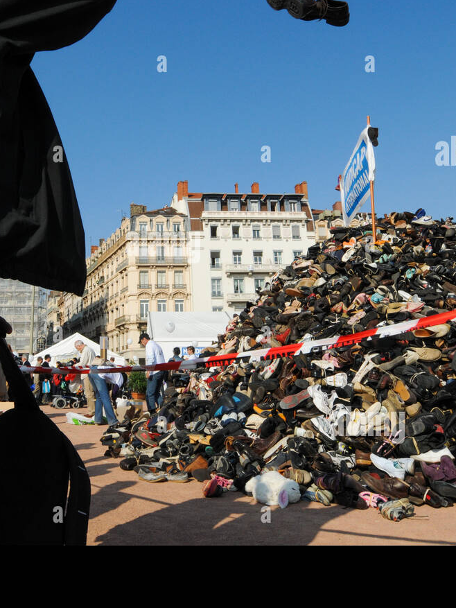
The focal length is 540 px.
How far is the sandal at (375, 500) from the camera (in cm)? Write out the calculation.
Endpoints: (359, 493), (387, 501)
Actual size ≈ 25.2 cm
Size in the image = √((387 − 359)² + (501 − 493)²) = 29 px
Depth = focal length × actual size / size in the image = 540 × 25.2 / 29 = 469.2 cm
